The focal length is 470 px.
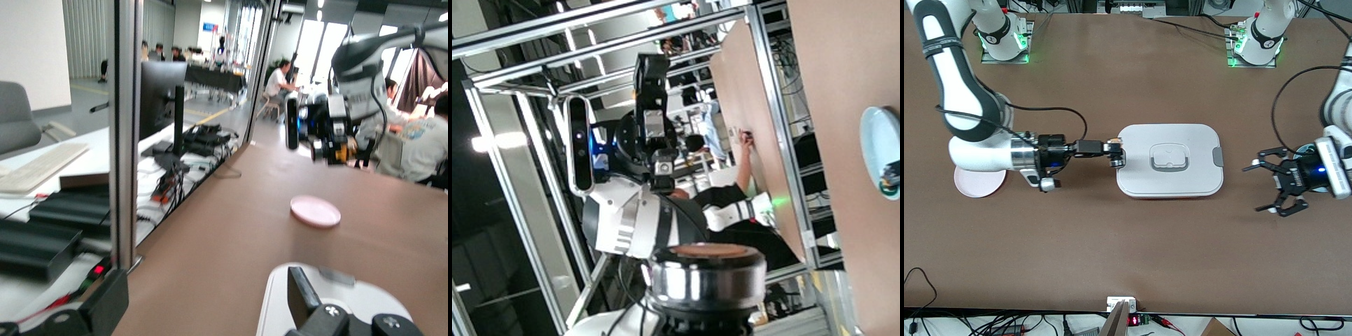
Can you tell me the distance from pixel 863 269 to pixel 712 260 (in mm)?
1223

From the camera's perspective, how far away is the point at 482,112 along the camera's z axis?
2096 mm

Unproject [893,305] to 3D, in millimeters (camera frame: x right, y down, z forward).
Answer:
(526, 332, 1045)

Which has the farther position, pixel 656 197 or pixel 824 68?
pixel 824 68

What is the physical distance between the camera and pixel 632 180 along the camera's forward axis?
0.497 meters

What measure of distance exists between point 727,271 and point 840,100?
103.1 cm

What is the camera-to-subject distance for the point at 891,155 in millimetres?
828

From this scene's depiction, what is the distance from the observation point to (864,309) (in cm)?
130.7

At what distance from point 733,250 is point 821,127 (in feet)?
4.015

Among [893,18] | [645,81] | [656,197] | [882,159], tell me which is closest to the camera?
[645,81]

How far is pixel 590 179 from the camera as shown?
0.499 meters

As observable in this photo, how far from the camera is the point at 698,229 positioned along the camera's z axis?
516mm

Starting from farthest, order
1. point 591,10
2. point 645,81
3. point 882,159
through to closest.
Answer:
point 591,10 → point 882,159 → point 645,81

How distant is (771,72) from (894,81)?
125.9 cm

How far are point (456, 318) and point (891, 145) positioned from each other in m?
1.300

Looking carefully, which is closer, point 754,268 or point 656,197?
point 754,268

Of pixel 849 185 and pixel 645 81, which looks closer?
pixel 645 81

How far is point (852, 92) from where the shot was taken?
39.05 inches

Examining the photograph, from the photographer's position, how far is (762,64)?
2007 millimetres

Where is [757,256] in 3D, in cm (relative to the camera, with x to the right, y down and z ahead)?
(2.6, 2.8, 14.7)

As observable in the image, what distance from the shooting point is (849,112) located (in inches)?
40.86

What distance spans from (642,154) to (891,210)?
25.88 inches

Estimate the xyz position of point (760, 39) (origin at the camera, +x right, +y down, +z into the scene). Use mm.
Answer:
(365, -550, 1987)
